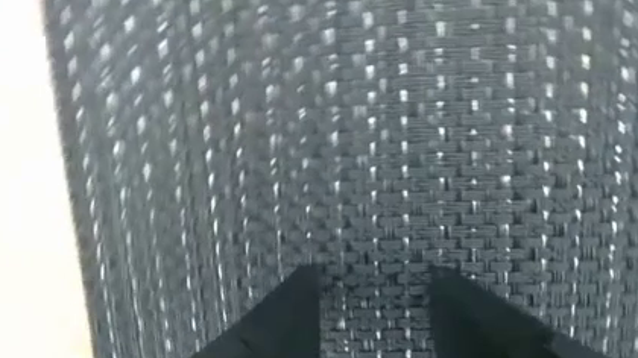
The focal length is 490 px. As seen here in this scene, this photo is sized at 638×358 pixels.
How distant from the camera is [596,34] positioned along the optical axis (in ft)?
0.305

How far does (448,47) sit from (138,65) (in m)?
0.064

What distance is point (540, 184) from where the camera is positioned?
0.331 ft

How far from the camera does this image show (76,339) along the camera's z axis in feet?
0.391

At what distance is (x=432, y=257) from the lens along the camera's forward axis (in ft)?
0.350

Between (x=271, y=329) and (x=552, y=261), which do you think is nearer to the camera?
(x=271, y=329)

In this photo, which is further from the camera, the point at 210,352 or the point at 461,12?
the point at 461,12

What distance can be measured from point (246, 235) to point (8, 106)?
5.9cm

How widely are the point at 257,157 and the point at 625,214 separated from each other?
0.078m

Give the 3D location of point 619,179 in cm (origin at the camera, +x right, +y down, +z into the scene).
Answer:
(6.1, 0.0, 9.8)

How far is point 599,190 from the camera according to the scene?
9.9 cm

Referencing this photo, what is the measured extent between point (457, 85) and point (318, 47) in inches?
1.14

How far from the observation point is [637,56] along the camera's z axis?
93mm

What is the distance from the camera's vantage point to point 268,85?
0.104m

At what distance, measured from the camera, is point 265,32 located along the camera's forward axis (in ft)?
0.334

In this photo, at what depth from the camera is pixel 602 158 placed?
3.86 inches

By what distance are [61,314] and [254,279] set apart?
4.9cm

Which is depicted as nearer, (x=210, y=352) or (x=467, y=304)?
(x=210, y=352)

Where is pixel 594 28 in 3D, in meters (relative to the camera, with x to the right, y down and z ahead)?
(0.052, -0.028, 0.093)

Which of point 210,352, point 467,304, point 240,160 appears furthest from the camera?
point 240,160

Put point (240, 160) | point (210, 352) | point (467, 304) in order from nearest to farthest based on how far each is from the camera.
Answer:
point (210, 352)
point (467, 304)
point (240, 160)

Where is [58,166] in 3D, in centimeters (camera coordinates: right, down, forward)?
(-5.9, -0.3, 11.3)

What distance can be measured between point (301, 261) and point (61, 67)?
0.218 ft
